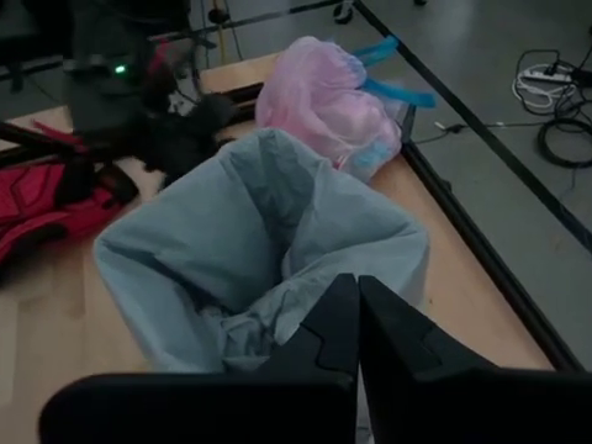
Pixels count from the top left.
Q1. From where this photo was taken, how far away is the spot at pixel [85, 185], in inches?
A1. 25.2

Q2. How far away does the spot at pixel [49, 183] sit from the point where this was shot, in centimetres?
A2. 64.3

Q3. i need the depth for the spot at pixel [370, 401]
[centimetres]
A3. 8.4

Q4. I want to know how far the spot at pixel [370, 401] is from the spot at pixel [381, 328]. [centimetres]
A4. 2.2

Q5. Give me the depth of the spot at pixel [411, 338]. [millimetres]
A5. 67

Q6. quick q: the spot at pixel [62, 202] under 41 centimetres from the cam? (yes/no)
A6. No

